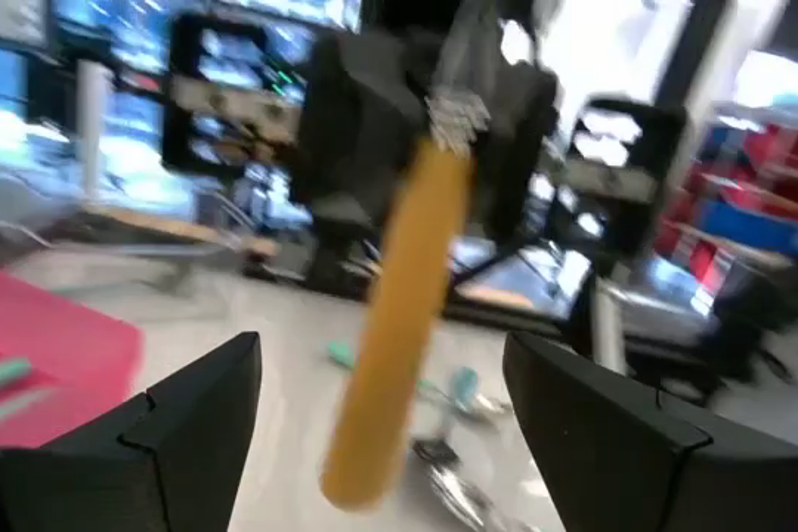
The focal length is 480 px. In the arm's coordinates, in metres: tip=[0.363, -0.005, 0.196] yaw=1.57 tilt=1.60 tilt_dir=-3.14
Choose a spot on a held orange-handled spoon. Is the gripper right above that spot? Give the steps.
Held orange-handled spoon: pixel (402, 316)
Spot straight below the gripper: (384, 354)
Gap right in the image ≈ 0.002 m
Gap up in the image ≈ -0.001 m
Image right, in the arm's axes = (cos(yaw), sin(yaw)) = (cos(1.57), sin(1.57)) = (0.001, 1.000)
Image up, in the arm's axes = (-sin(yaw), cos(yaw)) = (-1.000, 0.001)
Move = gap right × image right + gap up × image up = 0.002 × (0.001, 1.000) + (-0.001) × (-1.000, 0.001) = (0.001, 0.002) m
Target = tip + move = (0.363, -0.005) + (0.001, 0.002) = (0.364, -0.003) m
Length of the move = √(0.001² + 0.002²) = 0.002 m
Lined up (within 0.02 m)? 0.002 < 0.02, so yes
